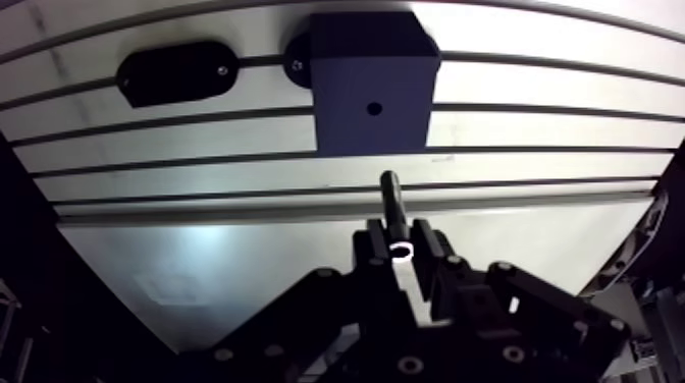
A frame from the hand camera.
3D dist the block at (372,96) to the bolt at (390,199) - 3.0 in.
the bolt at (390,199) distance to camera - 7.2 in.
the spot at pixel (80,88) / the spot at pixel (398,217) distance - 11.8 in.
depth order the spot at pixel (405,162) vs the block at (372,96) - farther - The spot at pixel (405,162).
